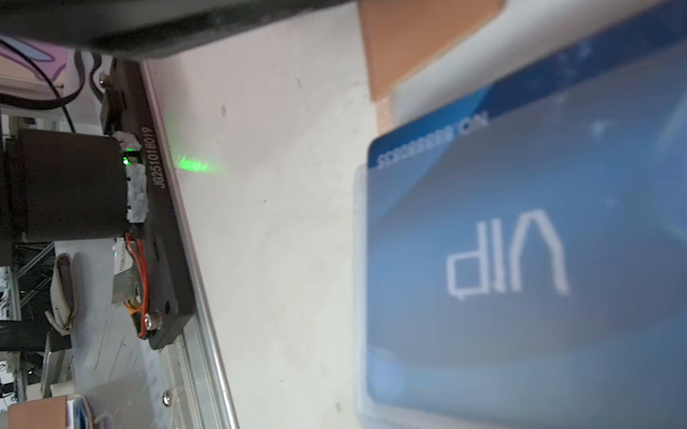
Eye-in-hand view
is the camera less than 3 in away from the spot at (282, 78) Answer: no
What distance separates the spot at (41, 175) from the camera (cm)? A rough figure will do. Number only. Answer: 23
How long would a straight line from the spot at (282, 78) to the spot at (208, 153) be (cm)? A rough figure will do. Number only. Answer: 8
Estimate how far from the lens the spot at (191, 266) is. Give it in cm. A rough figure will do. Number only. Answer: 23
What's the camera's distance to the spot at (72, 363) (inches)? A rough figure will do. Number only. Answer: 24
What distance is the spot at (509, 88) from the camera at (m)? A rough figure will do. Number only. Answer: 0.07
